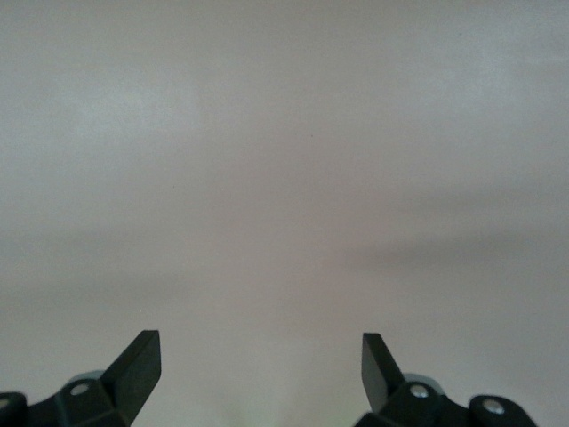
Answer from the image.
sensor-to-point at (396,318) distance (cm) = 56.7
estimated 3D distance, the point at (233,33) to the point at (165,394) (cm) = 61.2
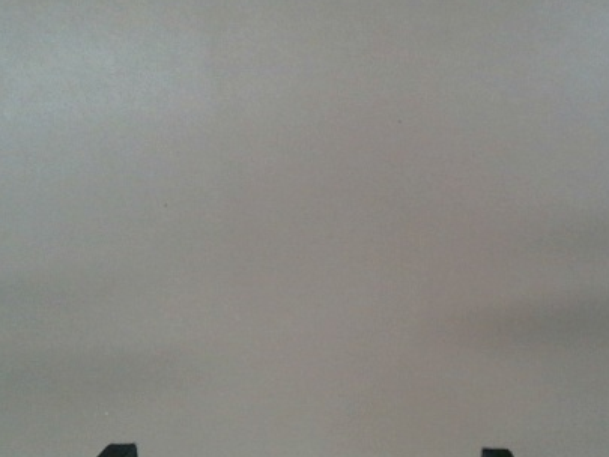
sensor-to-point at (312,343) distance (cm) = 55.5
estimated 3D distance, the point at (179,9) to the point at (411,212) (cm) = 26.6
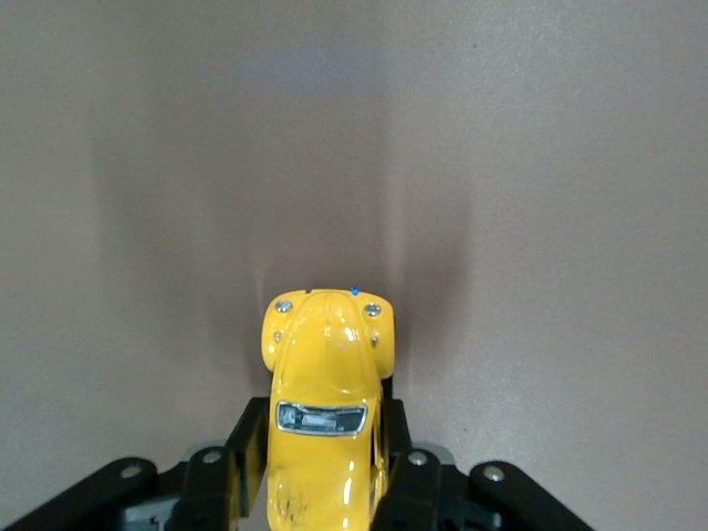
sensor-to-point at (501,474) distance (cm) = 10.6
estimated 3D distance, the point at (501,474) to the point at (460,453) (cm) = 6.5
